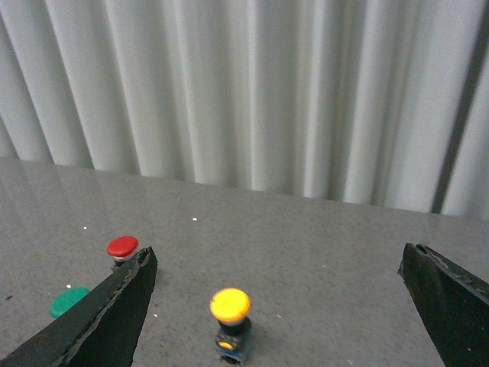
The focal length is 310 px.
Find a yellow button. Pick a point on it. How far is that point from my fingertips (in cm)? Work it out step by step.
Where the fingertips would meet: at (268, 255), depth ≈ 10.0 cm
Yellow button: at (230, 303), depth ≈ 29.8 cm
Ahead = object depth - fingertip depth = 29.8 - 10.0 = 19.8 cm
Right of the fingertips ≈ -2.2 cm
Down from the fingertips ≈ 9.2 cm
Distance = √(ahead² + right² + down²) = √(19.8² + (-2.2)² + 9.2²) = 21.9 cm
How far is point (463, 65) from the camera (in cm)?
46.7
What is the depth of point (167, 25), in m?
0.609
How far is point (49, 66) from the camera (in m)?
0.705
